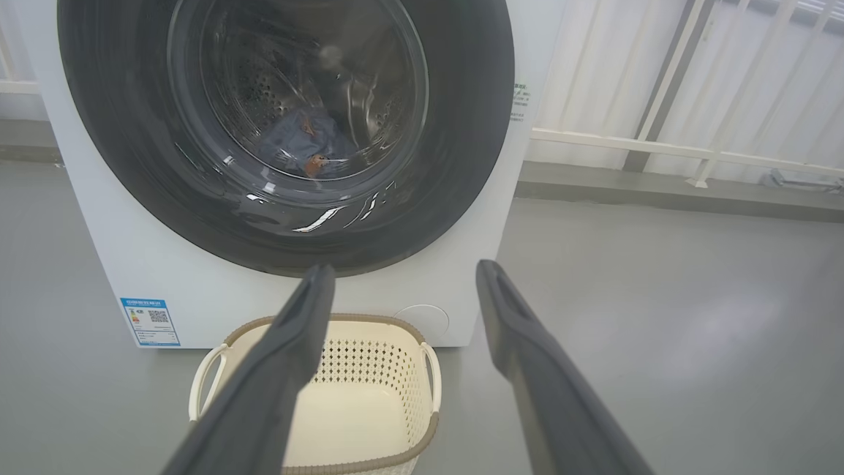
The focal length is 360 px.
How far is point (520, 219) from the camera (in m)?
1.184
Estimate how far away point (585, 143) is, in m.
1.435
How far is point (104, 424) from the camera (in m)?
0.494
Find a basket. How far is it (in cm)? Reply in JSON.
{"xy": [365, 419], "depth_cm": 55.0}
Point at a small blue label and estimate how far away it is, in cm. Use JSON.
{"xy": [147, 310], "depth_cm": 54.6}
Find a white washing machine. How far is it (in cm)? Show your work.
Location: (244, 72)
Endpoints: (61, 150), (524, 150)
Apparent size = 524 − 61 = 463 px
Physical size ≈ 57.1 cm
Depth = focal length × physical size ÷ apparent size = 360 × 57.1 ÷ 463 = 44.4 cm
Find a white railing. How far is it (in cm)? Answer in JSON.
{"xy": [719, 151], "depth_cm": 139.8}
